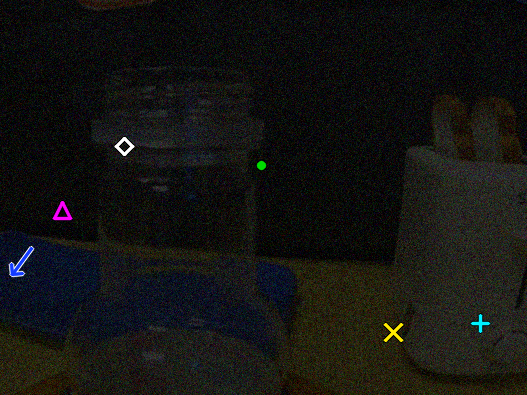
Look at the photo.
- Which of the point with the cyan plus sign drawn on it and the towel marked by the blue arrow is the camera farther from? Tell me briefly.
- The farther one is the towel marked by the blue arrow.
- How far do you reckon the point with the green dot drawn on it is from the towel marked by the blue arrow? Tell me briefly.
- They're about 11.7 in apart.
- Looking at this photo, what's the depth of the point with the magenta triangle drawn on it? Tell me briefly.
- About 21.3 in from the camera.
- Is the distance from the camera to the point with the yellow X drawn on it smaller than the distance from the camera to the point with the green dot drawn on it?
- yes
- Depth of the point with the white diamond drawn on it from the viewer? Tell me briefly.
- 3.4 in from the camera.
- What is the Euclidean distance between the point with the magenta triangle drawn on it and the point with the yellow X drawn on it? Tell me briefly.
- That's roughly 18.3 in.
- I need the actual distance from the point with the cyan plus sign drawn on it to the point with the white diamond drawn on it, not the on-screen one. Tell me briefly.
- Approximately 9.9 in.
